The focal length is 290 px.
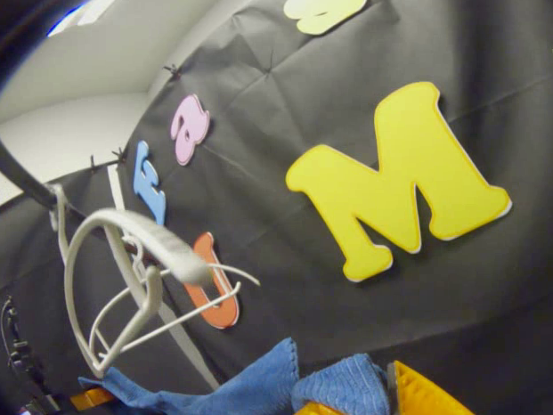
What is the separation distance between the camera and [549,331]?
272 millimetres

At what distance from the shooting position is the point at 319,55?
0.550m

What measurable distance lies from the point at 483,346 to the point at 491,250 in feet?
0.724

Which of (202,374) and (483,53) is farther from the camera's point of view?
(202,374)

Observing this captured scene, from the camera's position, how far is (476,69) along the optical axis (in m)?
0.329

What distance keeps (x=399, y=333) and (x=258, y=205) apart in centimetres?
44.1

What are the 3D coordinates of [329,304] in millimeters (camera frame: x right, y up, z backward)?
(105, -228, -555)

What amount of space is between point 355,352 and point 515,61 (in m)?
0.725

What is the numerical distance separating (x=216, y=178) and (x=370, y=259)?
485 millimetres

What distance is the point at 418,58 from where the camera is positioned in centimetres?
39.8

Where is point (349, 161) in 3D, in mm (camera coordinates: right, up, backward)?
(125, 95, -492)

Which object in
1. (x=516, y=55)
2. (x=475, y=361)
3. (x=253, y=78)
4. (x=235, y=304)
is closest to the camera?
(x=516, y=55)

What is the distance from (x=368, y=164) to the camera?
18.62 inches

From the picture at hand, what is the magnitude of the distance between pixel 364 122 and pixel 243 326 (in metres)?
0.675

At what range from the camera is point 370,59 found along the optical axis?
1.524ft

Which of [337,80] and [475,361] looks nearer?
[475,361]

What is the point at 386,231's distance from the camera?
45.4 cm

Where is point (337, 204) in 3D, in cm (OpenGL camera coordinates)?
(11.2, 0.7, -51.4)

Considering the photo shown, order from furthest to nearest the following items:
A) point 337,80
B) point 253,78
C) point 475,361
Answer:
point 253,78
point 337,80
point 475,361

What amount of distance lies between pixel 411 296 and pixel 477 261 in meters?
0.142

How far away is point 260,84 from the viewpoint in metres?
0.665

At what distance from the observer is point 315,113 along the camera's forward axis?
1.816ft

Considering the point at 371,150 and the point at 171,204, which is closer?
the point at 371,150
